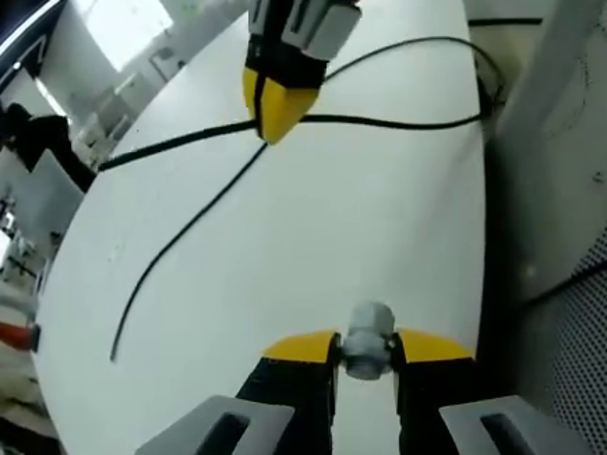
Q1. From the camera's point of view, is the point at column 175, row 415 more than 60 centimetres away?
A: Yes B: No
A1. B: No

Q2. Quick one: depth of the point at column 345, row 402?
A: 12.8 centimetres B: 19.7 centimetres
A2. B: 19.7 centimetres

Q3. Is the point at column 359, row 77 in excess of 22 centimetres from the lens?
A: No B: Yes
A3. B: Yes

Q4. How much distance separates the camera from the point at column 140, row 374?
A: 48.0 centimetres B: 20.2 centimetres C: 13.1 centimetres D: 31.1 centimetres
A4. D: 31.1 centimetres

